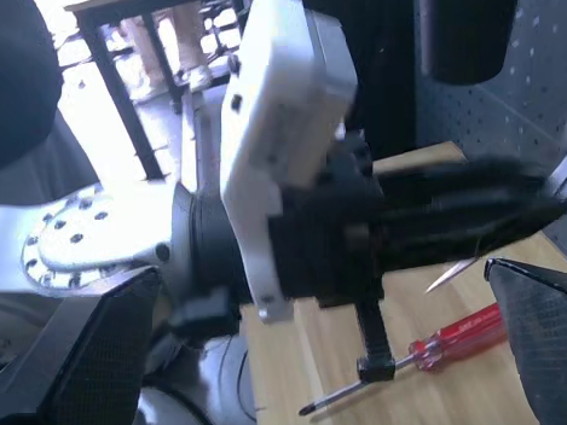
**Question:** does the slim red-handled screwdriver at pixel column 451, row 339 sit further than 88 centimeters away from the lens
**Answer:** No.

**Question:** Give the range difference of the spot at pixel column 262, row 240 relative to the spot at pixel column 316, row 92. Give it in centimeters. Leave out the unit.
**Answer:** 3

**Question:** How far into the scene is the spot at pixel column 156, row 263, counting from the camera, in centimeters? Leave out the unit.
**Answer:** 17

